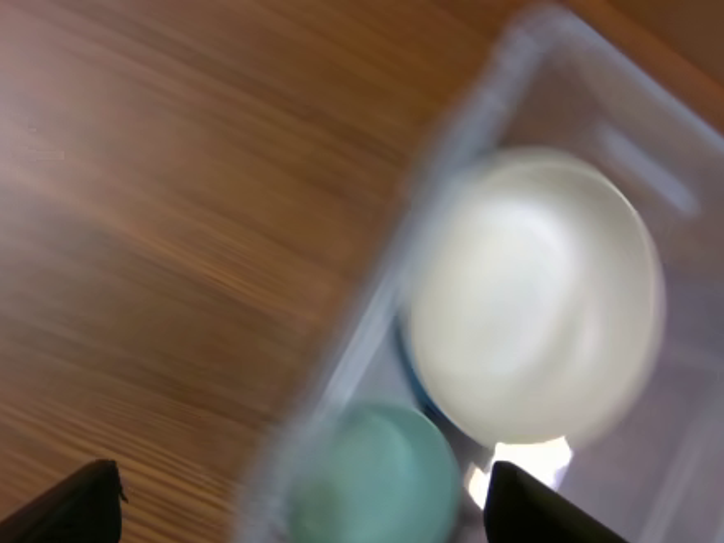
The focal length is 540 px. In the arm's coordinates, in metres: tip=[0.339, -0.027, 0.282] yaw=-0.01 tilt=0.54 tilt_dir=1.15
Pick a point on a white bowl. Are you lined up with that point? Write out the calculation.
White bowl: pixel (533, 323)
Where the gripper would land: (210, 359)
Gap right in the picture ≈ 0.245 m
Gap up in the picture ≈ 0.026 m
Picture right, in the arm's axes = (cos(yaw), sin(yaw)) = (cos(-0.01), sin(-0.01)) = (1.000, -0.010)
Picture up, in the arm's axes = (-sin(yaw), cos(yaw)) = (0.010, 1.000)
Move = gap right · picture right + gap up · picture up = 0.245 · (1.000, -0.010) + 0.026 · (0.010, 1.000) = (0.245, 0.024) m
New position = tip + move = (0.339, -0.027) + (0.245, 0.024) = (0.584, -0.003) m
Length of the move = √(0.245² + 0.024²) = 0.246 m
Lined up (within 0.02 m)? 0.246 ≥ 0.02, so no
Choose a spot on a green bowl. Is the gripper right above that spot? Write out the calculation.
Green bowl: pixel (377, 494)
Where the gripper would land: (210, 359)
Gap right in the picture ≈ 0.127 m
Gap up in the picture ≈ -0.105 m
Picture right, in the arm's axes = (cos(yaw), sin(yaw)) = (cos(-0.01), sin(-0.01)) = (1.000, -0.010)
Picture up, in the arm's axes = (-sin(yaw), cos(yaw)) = (0.010, 1.000)
Move = gap right · picture right + gap up · picture up = 0.127 · (1.000, -0.010) + (-0.105) · (0.010, 1.000) = (0.126, -0.106) m
New position = tip + move = (0.339, -0.027) + (0.126, -0.106) = (0.465, -0.133) m
Length of the move = √(0.126² + (-0.106)²) = 0.165 m
Lined up (within 0.02 m)? 0.165 ≥ 0.02, so no
